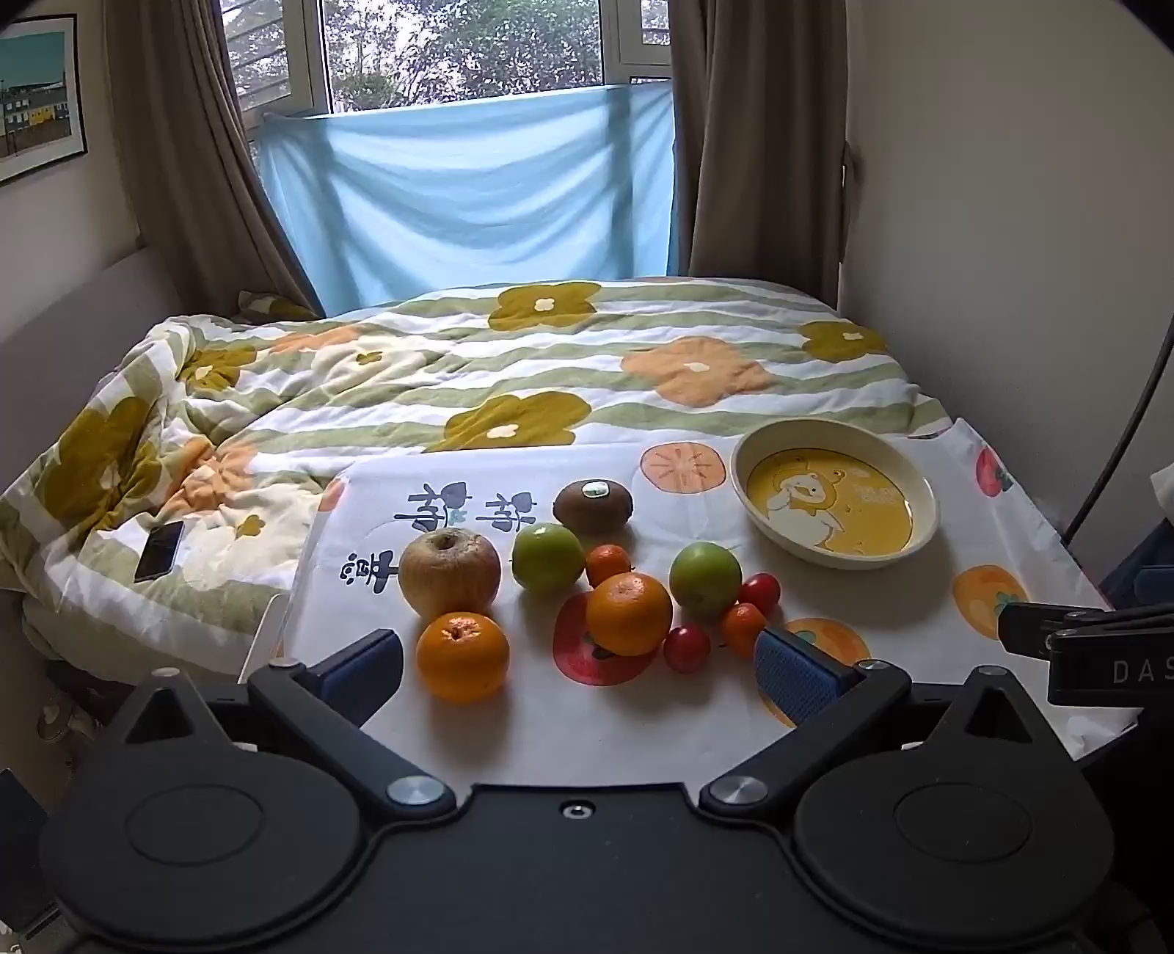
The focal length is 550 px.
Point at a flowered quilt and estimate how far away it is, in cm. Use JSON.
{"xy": [226, 428], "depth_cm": 98.1}
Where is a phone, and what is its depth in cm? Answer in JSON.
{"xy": [156, 561], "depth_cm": 69.4}
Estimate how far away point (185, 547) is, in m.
0.73
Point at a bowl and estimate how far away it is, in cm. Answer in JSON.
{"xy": [829, 492], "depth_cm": 47.2}
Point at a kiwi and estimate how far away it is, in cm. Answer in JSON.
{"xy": [596, 505], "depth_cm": 43.7}
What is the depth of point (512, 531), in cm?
46.5
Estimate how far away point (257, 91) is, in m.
1.11
